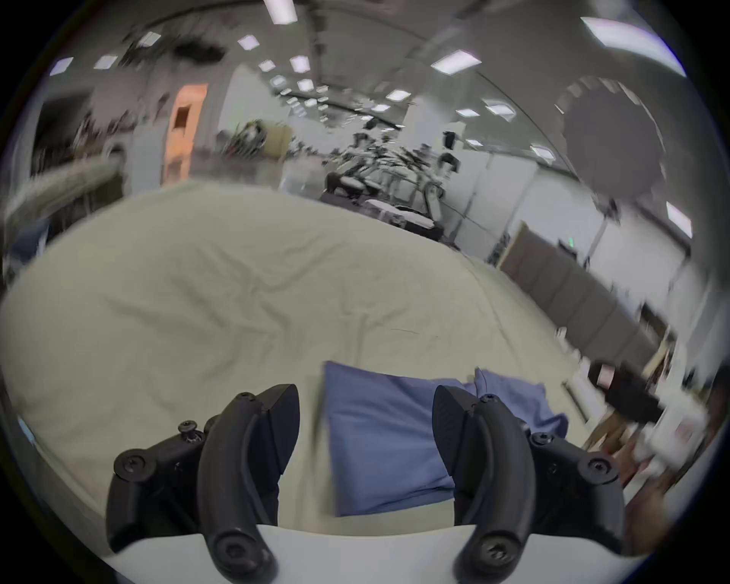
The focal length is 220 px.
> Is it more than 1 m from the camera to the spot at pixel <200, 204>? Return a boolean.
False
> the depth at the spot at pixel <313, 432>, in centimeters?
I'd say 18.3 cm.
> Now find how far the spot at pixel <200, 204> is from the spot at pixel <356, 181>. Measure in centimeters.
About 364.9 cm, straight-line.
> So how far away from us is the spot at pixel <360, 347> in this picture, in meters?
Around 0.306 m.
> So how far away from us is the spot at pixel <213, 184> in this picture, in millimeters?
720 mm or so.
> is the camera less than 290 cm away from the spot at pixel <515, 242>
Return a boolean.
True
